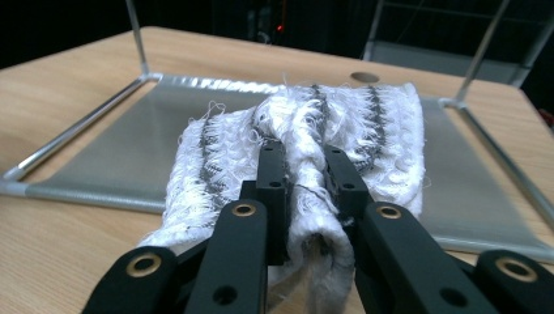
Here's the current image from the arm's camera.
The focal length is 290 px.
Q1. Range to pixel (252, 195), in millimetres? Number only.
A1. 88

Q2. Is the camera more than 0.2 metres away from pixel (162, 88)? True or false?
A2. True.

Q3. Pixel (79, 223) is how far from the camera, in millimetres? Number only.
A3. 225

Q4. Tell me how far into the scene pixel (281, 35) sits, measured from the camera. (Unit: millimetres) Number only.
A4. 1957

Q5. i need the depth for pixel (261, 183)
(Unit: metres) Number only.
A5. 0.08

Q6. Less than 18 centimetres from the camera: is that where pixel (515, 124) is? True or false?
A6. False.

